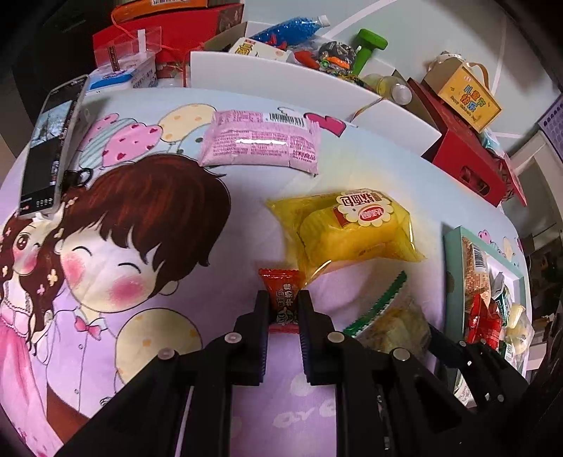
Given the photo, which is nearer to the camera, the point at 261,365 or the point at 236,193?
the point at 261,365

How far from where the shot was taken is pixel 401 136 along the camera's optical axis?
0.920 feet

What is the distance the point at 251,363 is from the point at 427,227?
237 mm

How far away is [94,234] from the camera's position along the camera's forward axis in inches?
4.69

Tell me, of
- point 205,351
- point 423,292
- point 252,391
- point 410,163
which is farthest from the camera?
point 410,163

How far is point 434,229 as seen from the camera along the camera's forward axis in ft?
0.697

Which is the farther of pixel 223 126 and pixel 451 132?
pixel 451 132

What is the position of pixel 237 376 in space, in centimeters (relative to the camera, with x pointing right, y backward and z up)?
(-1.5, -6.6, -4.8)

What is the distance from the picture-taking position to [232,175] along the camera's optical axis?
17.0 centimetres

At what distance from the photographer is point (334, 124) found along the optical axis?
232mm

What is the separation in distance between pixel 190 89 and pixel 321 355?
0.995 feet

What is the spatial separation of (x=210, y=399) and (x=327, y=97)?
0.329 meters

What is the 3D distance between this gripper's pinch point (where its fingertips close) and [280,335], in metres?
0.027

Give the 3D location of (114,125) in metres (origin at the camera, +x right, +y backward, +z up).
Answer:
(-0.188, -0.164, 0.132)

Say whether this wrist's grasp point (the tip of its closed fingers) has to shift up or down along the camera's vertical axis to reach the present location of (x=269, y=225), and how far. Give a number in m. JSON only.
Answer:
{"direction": "up", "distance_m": 0.047}

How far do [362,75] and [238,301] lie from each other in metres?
0.594

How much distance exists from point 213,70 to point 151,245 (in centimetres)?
25.8

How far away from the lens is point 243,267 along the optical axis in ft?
0.477

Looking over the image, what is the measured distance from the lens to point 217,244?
0.481 ft

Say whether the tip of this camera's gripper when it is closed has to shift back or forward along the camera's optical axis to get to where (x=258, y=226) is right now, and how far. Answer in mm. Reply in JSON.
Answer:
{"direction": "forward", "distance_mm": 28}

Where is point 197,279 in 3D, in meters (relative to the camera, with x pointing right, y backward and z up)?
(-0.055, -0.134, -0.025)

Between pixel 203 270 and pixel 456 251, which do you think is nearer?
pixel 203 270

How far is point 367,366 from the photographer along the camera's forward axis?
6.0 cm

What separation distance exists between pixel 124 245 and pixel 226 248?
77mm

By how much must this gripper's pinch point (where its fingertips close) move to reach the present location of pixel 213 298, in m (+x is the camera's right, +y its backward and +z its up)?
(-0.043, -0.002, -0.002)

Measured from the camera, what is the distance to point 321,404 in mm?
120

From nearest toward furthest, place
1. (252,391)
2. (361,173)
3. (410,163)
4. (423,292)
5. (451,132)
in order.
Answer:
(252,391) < (423,292) < (361,173) < (410,163) < (451,132)
